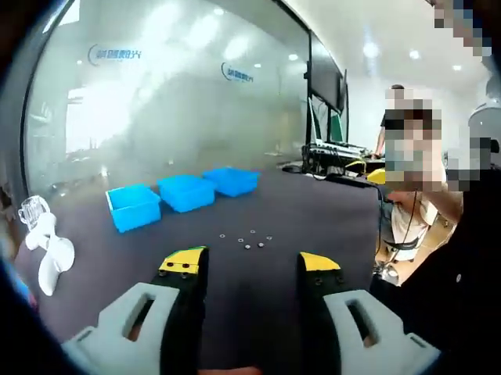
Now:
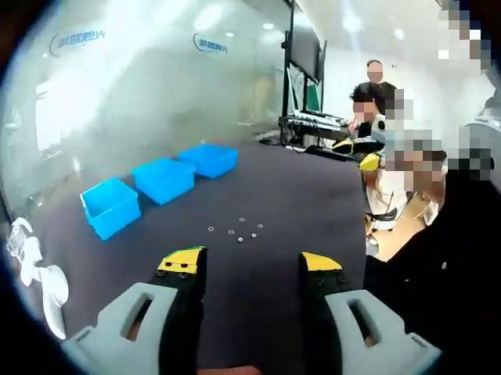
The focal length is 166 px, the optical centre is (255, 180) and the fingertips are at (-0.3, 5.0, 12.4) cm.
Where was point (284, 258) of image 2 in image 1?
[288, 267]
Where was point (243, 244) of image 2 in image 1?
[250, 251]
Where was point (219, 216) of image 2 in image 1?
[233, 227]
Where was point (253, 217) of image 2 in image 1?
[264, 230]
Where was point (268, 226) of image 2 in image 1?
[277, 238]
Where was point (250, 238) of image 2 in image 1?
[257, 247]
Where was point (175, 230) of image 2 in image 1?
[189, 233]
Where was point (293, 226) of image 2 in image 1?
[302, 241]
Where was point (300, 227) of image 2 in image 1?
[309, 242]
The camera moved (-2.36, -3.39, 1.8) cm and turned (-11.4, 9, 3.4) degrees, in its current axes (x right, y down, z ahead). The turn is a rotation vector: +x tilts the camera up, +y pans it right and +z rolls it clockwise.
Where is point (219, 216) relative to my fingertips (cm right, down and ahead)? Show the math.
In image 1: (233, 227)
Lens distortion: small
With the camera's turn undone = (233, 227) rotated by (11.4, -9, -3.4) degrees = (209, 196)
Parallax in y = 196 - 216 = -20 px
Pixels from centre = 196 - 180 = 16 px
Depth = (focal length × move down - pixels from centre × move ahead) / parallax = (166 × (-3.39) - 16 × 1.8) / (-20) = (-562.74 - 28.8) / (-20) = -591.54 / (-20) = 29.6 cm
Right of the camera ≈ -6.6 cm
Down from the camera ≈ 6.7 cm
From the fingertips = (right, down, depth) - fingertips = (-6.6, 6.7, 29.6) - (-0.3, 5.0, 12.4) = (-6.3, 1.7, 17.2) cm
Would the fingertips close on that exact spot? no
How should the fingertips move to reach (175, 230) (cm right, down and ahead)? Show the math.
In image 1: (189, 233)
Lens distortion: large, but it mostly cancels out here
With the camera's turn undone = (189, 233) rotated by (11.4, -9, -3.4) degrees = (163, 206)
Parallax in y = 206 - 230 = -24 px
Pixels from centre = 206 - 180 = 26 px
Depth = (focal length × move down - pixels from centre × move ahead) / parallax = (166 × (-3.39) - 26 × 1.8) / (-24) = (-562.74 - 46.8) / (-24) = -609.54 / (-24) = 25.4 cm
Right of the camera ≈ -13.7 cm
Down from the camera ≈ 8.6 cm
From the fingertips = (right, down, depth) - fingertips = (-13.7, 8.6, 25.4) - (-0.3, 5.0, 12.4) = (-13.4, 3.6, 13.0) cm
Would the fingertips close on that exact spot? no
